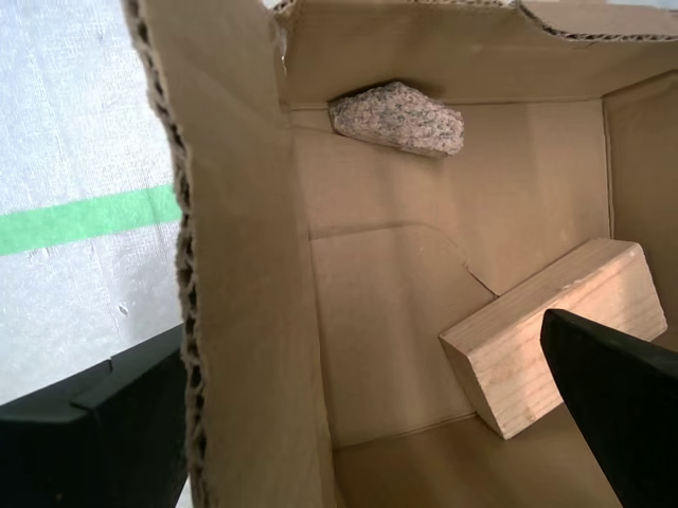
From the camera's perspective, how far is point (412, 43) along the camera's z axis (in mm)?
161

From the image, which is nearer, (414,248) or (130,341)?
(130,341)

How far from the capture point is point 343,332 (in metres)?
0.236

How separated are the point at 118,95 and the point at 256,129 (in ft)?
0.529

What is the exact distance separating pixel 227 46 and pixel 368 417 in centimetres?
21.5

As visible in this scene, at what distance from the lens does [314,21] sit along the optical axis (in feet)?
0.442

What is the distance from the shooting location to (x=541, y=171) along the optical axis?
0.872 ft

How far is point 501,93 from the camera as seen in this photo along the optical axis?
9.33 inches

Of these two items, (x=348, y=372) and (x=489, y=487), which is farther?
(x=348, y=372)

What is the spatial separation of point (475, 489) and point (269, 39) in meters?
0.206

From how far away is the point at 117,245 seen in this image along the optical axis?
0.210 metres

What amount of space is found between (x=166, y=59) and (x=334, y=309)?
0.189m

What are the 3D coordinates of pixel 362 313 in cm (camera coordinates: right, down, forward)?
(0.9, 3.2, 23.8)

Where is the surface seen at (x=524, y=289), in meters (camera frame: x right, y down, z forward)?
(0.107, 0.019, 0.252)

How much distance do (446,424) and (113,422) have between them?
229 mm

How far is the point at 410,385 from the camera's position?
0.249 m

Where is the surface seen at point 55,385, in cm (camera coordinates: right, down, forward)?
(-4.6, 2.0, 6.5)

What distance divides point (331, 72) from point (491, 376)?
172 millimetres

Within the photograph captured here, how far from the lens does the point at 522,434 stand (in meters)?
0.235

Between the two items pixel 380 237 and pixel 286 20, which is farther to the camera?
pixel 380 237

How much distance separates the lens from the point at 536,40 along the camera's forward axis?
0.554 ft

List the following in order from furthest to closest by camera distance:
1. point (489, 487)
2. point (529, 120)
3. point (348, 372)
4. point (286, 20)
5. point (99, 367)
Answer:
point (529, 120) → point (348, 372) → point (489, 487) → point (286, 20) → point (99, 367)

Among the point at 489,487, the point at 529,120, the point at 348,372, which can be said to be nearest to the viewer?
the point at 489,487
